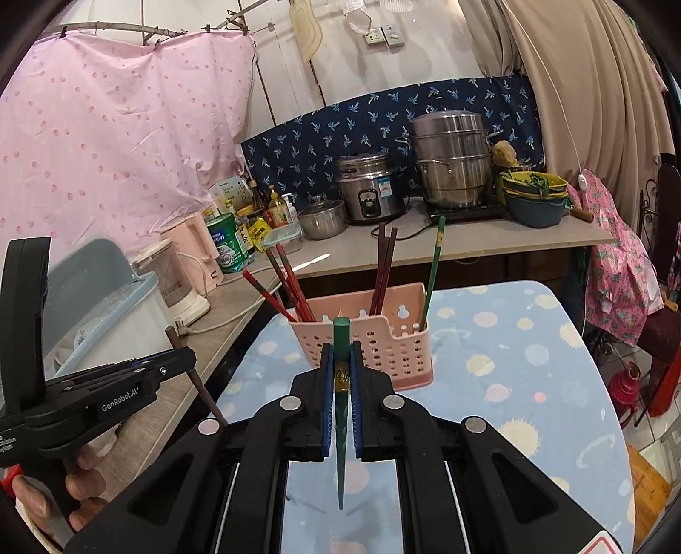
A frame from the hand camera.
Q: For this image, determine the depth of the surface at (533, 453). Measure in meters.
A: 0.211
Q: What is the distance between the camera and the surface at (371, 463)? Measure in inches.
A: 11.3
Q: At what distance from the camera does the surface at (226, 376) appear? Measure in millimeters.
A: 560
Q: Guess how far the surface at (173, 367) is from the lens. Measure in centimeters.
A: 15.3
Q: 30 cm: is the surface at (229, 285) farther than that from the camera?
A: yes
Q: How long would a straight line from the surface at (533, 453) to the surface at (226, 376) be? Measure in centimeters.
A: 62.0
